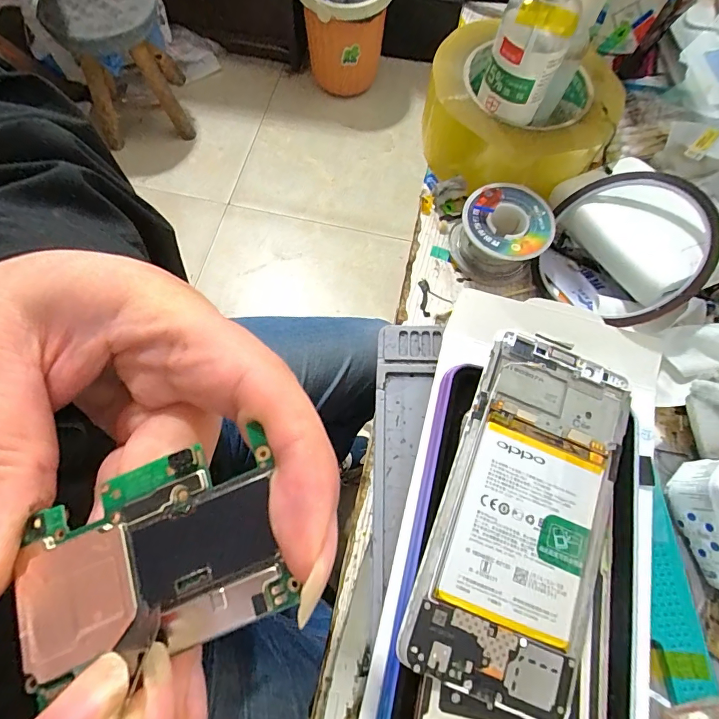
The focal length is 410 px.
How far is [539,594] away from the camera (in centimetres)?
17.3

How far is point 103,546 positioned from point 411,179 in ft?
4.483

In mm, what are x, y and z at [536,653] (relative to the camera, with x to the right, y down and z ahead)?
(72, 119, 167)

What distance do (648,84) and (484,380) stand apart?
29.5cm

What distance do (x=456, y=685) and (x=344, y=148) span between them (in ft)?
4.569

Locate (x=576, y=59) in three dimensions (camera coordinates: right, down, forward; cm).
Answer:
(13.7, -19.0, 26.0)

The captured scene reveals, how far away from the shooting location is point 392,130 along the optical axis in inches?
55.72

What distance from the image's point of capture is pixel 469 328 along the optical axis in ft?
0.777

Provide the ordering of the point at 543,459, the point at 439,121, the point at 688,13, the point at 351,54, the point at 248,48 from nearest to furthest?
the point at 543,459 < the point at 439,121 < the point at 688,13 < the point at 351,54 < the point at 248,48

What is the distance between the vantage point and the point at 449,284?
265 mm

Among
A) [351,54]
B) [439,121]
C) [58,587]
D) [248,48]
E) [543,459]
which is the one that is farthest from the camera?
[248,48]

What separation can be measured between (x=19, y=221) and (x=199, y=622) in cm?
14.7

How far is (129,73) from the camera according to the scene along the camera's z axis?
3.485 feet

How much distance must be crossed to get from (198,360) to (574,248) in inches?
10.48

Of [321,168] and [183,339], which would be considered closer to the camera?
[183,339]

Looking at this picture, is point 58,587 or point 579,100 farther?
point 579,100

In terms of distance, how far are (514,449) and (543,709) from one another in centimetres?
10.0

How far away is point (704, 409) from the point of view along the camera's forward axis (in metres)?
0.215

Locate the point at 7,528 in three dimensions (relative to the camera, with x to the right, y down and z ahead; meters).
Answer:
(-0.080, 0.038, 0.093)

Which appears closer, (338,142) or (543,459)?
(543,459)

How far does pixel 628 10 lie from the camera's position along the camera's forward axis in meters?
0.281

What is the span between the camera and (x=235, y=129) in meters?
1.317

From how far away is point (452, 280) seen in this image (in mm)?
266
